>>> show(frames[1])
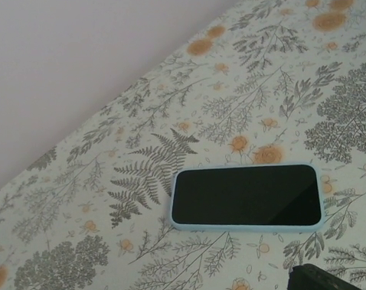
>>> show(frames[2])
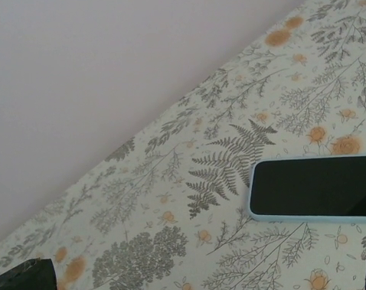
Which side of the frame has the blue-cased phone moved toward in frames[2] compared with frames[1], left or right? Right
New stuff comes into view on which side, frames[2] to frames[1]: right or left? Right
